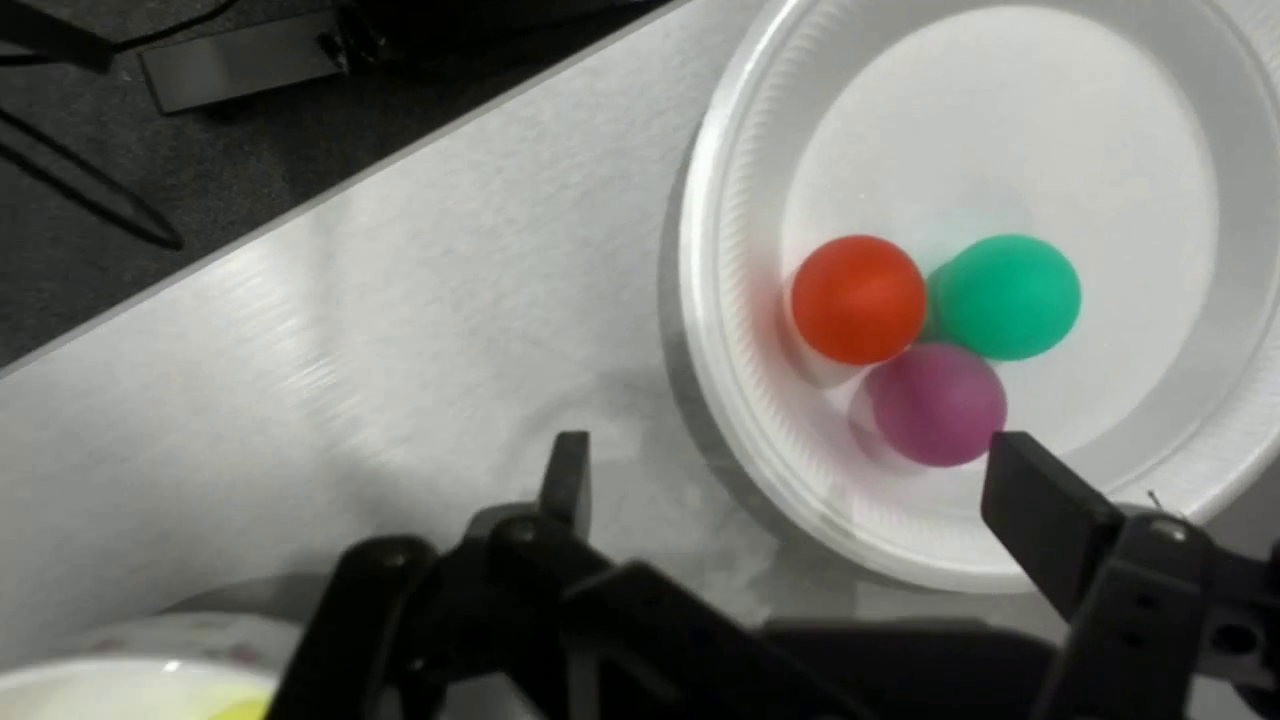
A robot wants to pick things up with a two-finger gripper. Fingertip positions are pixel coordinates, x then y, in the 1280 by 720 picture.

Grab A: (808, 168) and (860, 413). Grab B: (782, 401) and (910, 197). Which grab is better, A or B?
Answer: B

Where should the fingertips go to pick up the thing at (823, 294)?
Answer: [[755, 394], [918, 193]]

